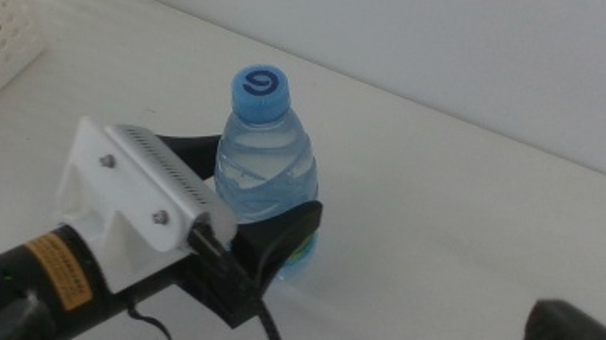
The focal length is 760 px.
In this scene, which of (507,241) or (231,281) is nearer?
(231,281)

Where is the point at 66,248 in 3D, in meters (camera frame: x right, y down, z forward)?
(-0.115, 0.038, 0.362)

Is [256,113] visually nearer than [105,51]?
Yes

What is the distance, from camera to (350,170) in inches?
23.06

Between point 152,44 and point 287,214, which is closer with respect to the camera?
point 287,214

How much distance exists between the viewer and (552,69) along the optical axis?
55.6cm

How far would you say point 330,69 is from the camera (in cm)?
66.0

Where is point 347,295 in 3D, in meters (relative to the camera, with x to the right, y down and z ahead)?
(0.030, 0.084, 0.516)

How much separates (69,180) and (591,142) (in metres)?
0.39

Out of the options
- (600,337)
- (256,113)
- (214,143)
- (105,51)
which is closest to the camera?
(600,337)

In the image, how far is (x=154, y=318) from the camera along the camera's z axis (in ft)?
1.63

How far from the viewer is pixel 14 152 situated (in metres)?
0.59

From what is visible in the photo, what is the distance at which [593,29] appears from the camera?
0.52 m

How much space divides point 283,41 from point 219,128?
0.360ft

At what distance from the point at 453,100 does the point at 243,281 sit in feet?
1.00

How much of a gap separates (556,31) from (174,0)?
13.57 inches

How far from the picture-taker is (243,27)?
682mm

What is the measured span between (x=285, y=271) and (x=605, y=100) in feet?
0.83

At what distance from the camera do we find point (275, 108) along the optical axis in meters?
0.41

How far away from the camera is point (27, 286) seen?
0.34m

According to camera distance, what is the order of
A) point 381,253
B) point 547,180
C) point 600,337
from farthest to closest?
point 547,180 > point 381,253 > point 600,337

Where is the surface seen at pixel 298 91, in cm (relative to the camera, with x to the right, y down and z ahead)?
(-0.4, -6.6, 64.2)

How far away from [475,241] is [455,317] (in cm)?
6.3
